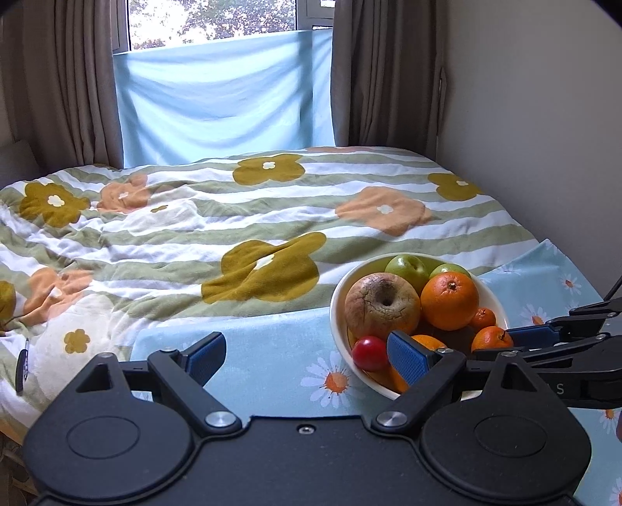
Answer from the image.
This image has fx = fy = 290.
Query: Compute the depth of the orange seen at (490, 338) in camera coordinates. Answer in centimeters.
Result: It's about 18.3 cm away.
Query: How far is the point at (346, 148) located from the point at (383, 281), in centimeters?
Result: That's roughly 109.2 cm.
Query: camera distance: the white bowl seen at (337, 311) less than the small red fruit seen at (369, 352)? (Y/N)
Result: N
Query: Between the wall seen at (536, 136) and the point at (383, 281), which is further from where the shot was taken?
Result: I'd go with the wall seen at (536, 136).
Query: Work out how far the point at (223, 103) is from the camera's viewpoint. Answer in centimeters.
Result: Roughly 122.2 cm.
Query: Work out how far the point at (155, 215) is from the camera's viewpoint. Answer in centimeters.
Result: Somewhere near 81.9 cm.
